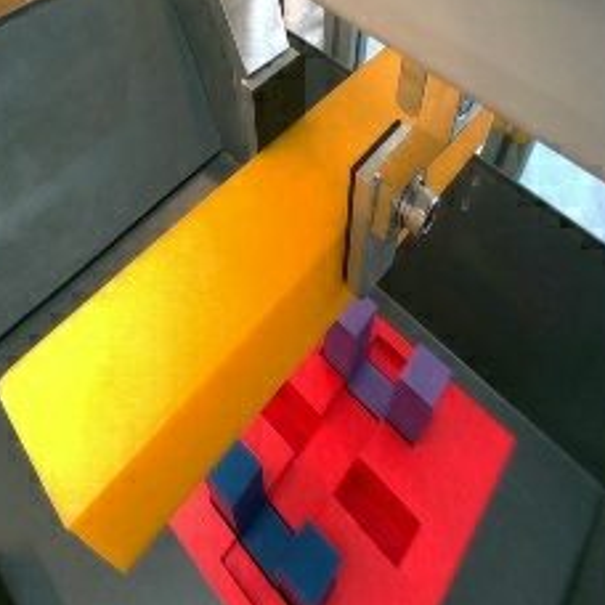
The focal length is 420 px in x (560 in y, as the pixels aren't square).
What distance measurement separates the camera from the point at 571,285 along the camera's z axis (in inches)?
13.33

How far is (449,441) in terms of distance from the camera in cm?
35.0

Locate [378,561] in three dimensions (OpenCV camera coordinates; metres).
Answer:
(0.057, 0.145, 0.306)

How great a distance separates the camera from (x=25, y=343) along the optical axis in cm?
44.1

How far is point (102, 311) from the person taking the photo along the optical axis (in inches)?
4.08

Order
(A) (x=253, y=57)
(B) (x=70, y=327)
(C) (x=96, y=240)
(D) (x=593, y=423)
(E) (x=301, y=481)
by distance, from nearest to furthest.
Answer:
1. (B) (x=70, y=327)
2. (A) (x=253, y=57)
3. (E) (x=301, y=481)
4. (D) (x=593, y=423)
5. (C) (x=96, y=240)

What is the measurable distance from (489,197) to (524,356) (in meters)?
0.122

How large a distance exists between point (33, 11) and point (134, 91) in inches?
4.53

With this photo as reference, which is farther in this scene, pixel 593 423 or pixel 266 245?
pixel 593 423

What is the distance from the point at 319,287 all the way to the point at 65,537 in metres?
0.353

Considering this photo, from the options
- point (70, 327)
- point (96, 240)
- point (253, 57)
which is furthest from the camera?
point (96, 240)

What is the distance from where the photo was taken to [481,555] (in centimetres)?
36.0

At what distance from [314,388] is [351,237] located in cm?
25.9

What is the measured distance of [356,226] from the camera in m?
0.116

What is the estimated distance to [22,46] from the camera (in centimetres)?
45.0

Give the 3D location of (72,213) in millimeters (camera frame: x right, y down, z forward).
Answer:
(-268, -78, 478)

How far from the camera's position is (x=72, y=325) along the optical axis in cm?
10.2

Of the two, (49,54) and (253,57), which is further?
(49,54)

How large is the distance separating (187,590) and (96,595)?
7.5 centimetres

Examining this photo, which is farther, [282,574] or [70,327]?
[282,574]

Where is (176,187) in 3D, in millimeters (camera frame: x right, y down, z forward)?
(-167, -115, 549)

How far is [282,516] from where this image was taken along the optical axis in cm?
33.0

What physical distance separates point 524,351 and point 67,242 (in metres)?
0.497
